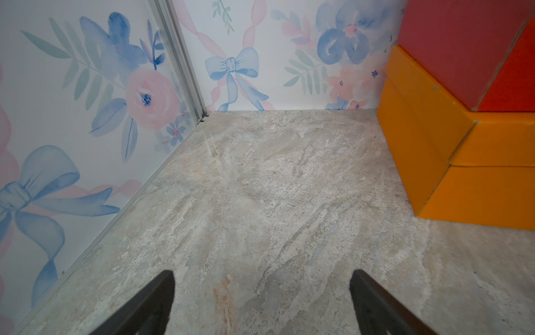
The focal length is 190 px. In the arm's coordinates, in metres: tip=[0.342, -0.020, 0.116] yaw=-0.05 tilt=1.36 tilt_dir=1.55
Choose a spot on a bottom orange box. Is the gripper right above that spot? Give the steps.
Bottom orange box: pixel (426, 141)
Going straight down, the gripper lands at: (279, 333)
Offset right in the picture ≈ 0.174 m
Offset up in the picture ≈ 0.135 m
Picture right, in the arm's axes = (cos(yaw), sin(yaw)) = (cos(-0.05), sin(-0.05)) = (0.999, -0.050)
Picture up, in the arm's axes = (-sin(yaw), cos(yaw)) = (0.050, 0.999)
Move = offset right * picture right + offset up * picture up = 0.174 * (0.999, -0.050) + 0.135 * (0.050, 0.999) = (0.181, 0.126) m
New position = tip + move = (0.342, -0.020) + (0.181, 0.126) = (0.523, 0.106) m
Length of the move = sqrt(0.181^2 + 0.126^2) = 0.221 m
Lined up (within 0.02 m)? 0.221 >= 0.02, so no
